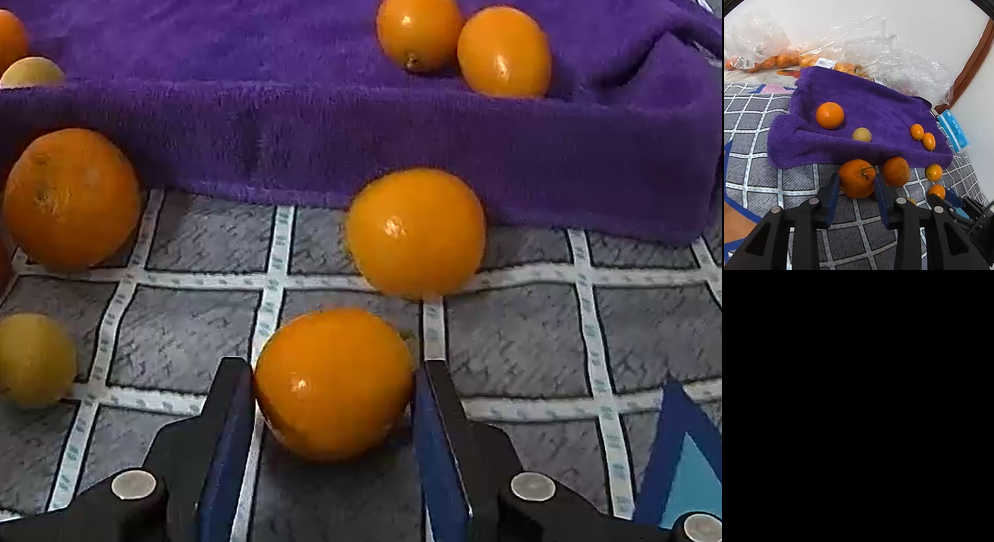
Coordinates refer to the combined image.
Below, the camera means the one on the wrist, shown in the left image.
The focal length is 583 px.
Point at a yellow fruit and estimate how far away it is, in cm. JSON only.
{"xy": [29, 361], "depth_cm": 12.2}
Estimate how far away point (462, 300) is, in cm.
14.7
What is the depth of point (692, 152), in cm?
13.8
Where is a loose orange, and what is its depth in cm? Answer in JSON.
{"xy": [331, 414], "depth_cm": 10.6}
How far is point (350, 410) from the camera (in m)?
0.107
